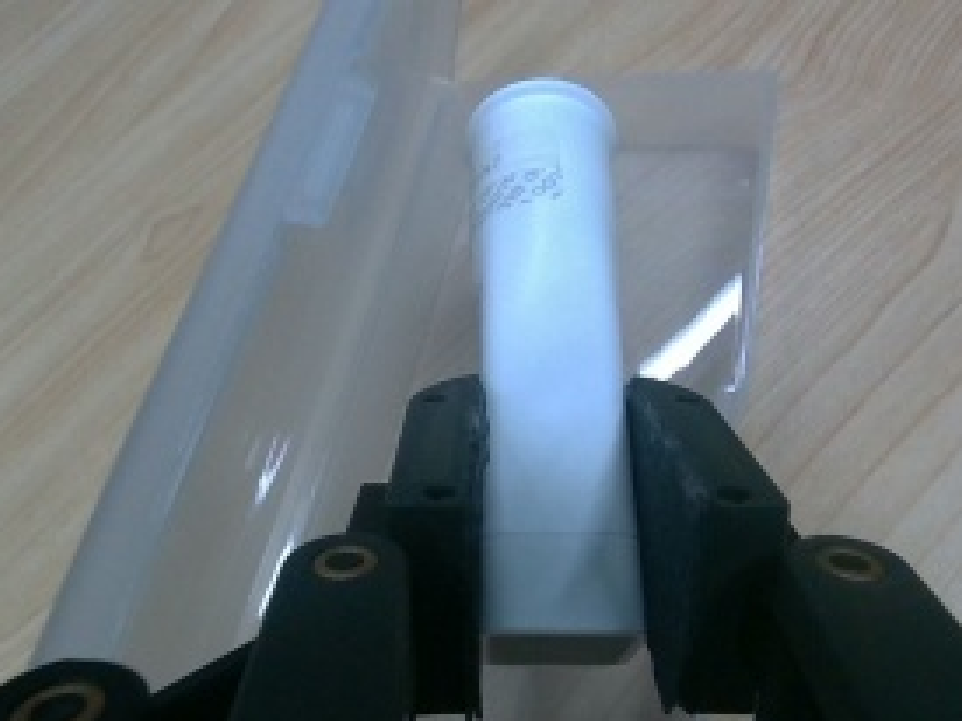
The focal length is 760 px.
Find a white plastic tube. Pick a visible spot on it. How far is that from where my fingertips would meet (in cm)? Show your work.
Where the fingertips would meet: pixel (547, 471), depth: about 11.4 cm
White plastic tube: pixel (561, 586), depth: about 9.1 cm
Forward = object depth - fingertip depth = 9.1 - 11.4 = -2.3 cm
Right of the fingertips: about 0.0 cm
Down from the fingertips: about 1.2 cm
Total distance = sqrt(forward^2 + right^2 + down^2) = sqrt((-2.3)^2 + 0.0^2 + 1.2^2) = 2.6 cm
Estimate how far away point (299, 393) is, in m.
0.170
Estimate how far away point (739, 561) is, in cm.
7.5
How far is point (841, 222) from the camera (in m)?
0.157
